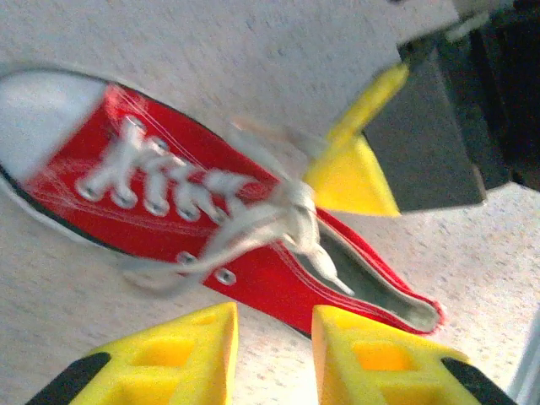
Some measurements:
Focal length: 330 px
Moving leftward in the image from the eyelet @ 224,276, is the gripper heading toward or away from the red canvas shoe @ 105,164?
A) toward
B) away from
A
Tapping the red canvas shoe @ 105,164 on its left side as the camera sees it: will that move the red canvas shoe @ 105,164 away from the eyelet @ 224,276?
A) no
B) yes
A
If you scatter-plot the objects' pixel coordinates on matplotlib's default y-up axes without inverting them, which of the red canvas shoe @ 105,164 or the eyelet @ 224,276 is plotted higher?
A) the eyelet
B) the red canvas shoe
A
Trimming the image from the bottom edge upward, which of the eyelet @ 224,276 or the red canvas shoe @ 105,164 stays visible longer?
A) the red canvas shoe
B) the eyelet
A
